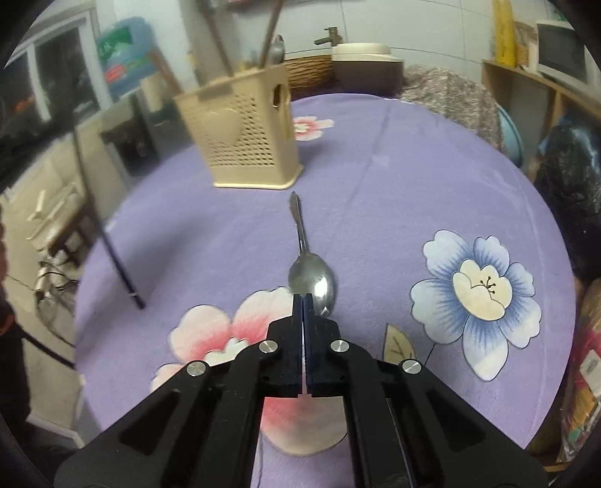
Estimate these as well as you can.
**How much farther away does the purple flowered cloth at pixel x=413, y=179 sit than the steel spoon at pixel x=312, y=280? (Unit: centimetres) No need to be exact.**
About 8 centimetres

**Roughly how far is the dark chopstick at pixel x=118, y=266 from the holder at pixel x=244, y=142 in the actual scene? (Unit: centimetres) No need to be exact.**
About 20 centimetres

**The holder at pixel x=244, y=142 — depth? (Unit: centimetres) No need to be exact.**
About 26 centimetres

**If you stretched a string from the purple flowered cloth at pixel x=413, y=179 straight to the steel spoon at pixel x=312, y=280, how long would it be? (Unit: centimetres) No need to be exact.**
About 19 centimetres

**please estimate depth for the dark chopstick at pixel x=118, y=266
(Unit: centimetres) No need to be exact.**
About 18 centimetres

